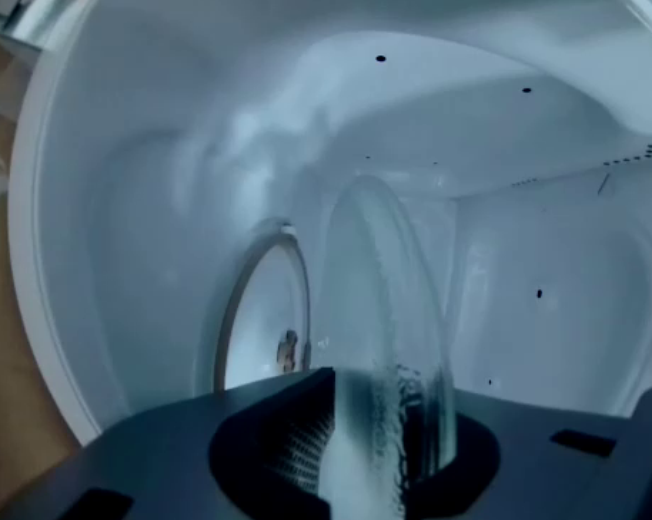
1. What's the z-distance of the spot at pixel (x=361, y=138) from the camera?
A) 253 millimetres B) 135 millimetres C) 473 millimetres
B
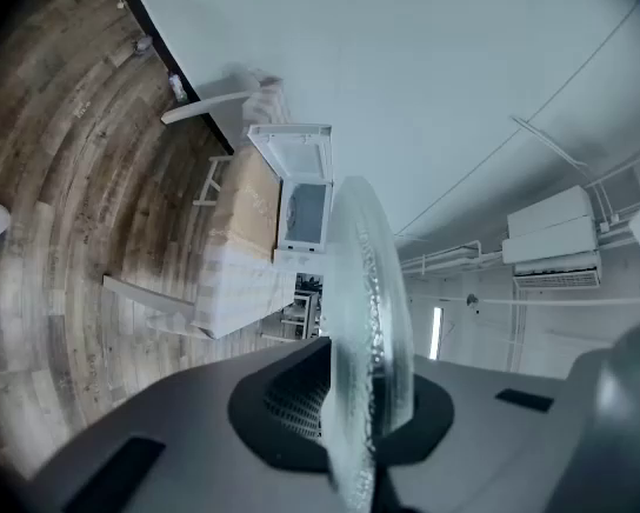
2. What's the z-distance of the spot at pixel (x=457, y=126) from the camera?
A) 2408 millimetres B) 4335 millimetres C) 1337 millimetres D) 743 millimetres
D
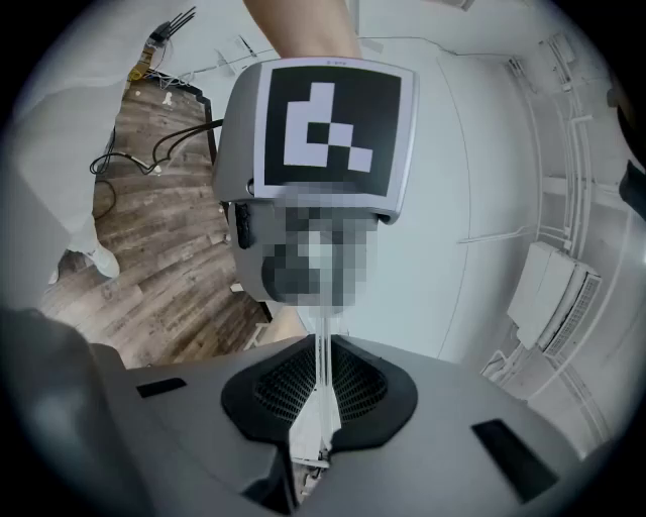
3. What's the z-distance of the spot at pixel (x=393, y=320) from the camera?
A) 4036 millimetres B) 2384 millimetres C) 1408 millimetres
C
